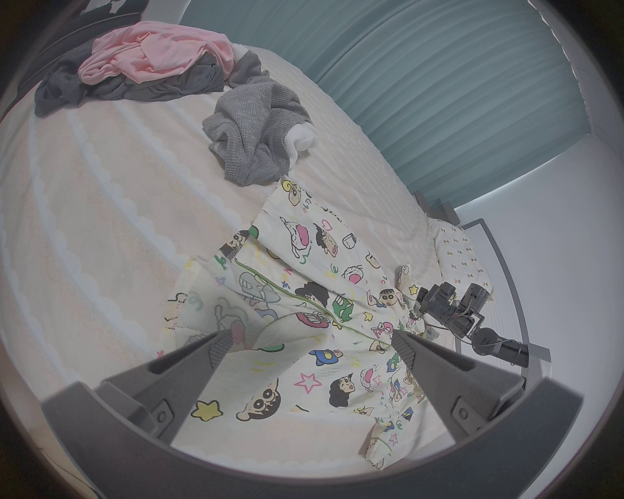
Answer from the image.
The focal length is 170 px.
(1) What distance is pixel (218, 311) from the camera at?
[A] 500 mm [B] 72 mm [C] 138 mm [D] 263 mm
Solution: C
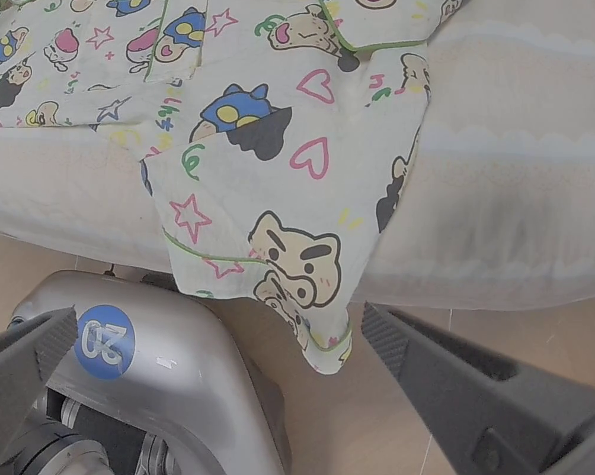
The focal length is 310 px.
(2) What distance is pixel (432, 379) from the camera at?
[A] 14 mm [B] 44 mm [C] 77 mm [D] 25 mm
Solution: C
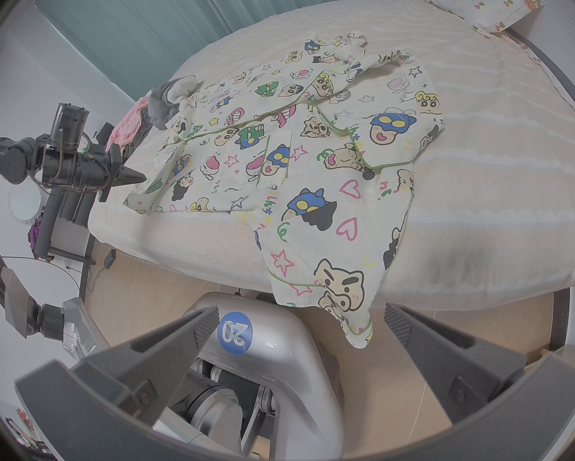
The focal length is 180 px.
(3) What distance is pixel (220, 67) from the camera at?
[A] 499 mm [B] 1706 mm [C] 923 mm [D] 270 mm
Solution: A
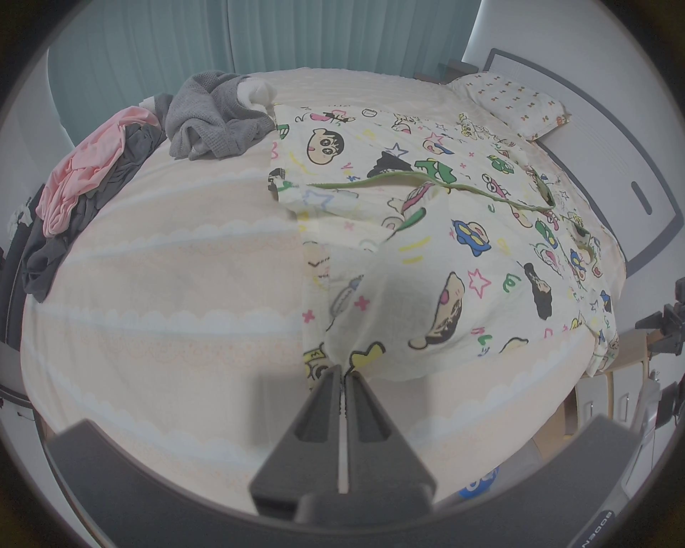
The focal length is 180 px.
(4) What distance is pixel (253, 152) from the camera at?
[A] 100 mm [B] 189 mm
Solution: B
